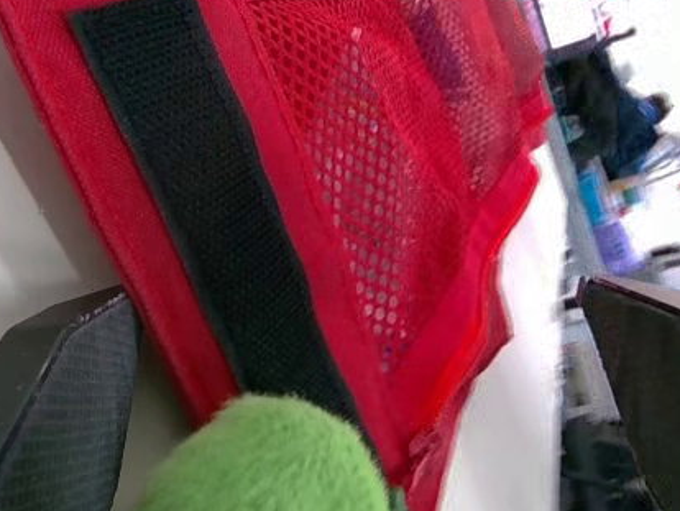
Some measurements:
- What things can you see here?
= A red mesh fabric item with a black strip, a fuzzy green object, dark gripper fingers, a white surface and blurry background clutter.
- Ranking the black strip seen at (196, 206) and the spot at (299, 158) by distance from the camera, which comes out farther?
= spot at (299, 158)
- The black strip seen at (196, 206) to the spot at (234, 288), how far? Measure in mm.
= 15
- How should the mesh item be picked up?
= Gently pinch its fabric edge.
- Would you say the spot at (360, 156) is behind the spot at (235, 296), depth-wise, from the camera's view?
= Yes.
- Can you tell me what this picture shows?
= A close-up from a gripper camera shows a red mesh fabric item with a black strip on a white surface, next to something green and fuzzy, with blurry clutter in the background.
